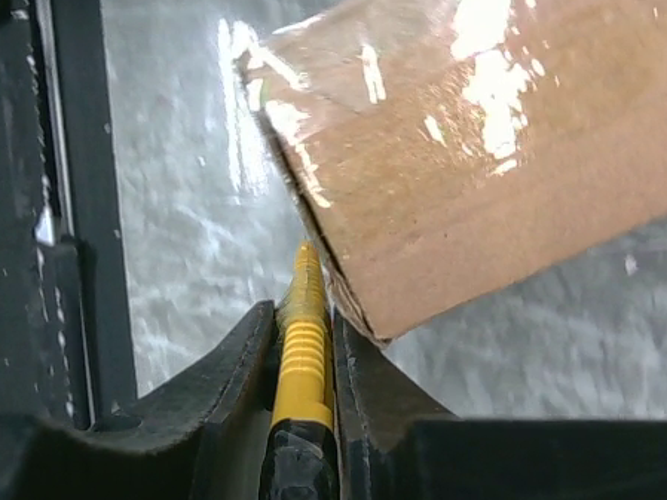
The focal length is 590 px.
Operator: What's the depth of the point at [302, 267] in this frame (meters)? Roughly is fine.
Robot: It's about 0.17 meters away.
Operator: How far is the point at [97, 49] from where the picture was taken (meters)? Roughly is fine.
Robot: I'd say 0.31 meters.
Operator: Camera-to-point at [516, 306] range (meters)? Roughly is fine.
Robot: 0.29 meters.
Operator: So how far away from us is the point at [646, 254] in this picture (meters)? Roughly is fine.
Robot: 0.28 meters or so.
